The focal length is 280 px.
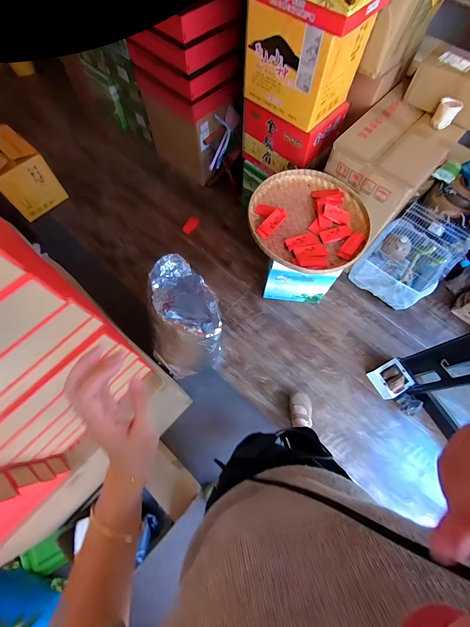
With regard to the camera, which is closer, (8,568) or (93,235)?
(8,568)

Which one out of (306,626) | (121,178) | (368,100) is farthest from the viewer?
(121,178)

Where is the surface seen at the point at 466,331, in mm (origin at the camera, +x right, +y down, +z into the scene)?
(1258, 95, 1530)

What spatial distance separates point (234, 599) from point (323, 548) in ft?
0.254

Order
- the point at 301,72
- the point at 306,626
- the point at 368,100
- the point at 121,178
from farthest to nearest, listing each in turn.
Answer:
the point at 121,178
the point at 368,100
the point at 301,72
the point at 306,626

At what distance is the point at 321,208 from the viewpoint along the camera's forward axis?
3.798ft

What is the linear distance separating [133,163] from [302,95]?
1.365 m

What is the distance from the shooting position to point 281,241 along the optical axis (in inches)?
46.16

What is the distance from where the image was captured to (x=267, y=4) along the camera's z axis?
0.967 metres

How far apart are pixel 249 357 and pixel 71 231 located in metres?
1.325

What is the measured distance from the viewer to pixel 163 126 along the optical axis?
177.8 centimetres

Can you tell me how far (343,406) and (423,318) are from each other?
0.706 m

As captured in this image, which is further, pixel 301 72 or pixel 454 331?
pixel 454 331

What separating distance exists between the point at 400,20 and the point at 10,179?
1.970 meters

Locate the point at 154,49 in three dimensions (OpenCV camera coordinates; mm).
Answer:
(-413, -1354, 1397)

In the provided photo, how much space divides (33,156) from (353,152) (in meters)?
1.692

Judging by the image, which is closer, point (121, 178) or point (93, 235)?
point (93, 235)

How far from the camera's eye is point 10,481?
50.5 centimetres

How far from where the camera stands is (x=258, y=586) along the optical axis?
8.12 inches

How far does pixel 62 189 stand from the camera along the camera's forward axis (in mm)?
1735

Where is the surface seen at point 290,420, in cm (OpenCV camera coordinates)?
(25.5, 49.2, 130.2)

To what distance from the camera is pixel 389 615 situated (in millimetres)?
186

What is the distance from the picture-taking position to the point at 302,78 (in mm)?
1046
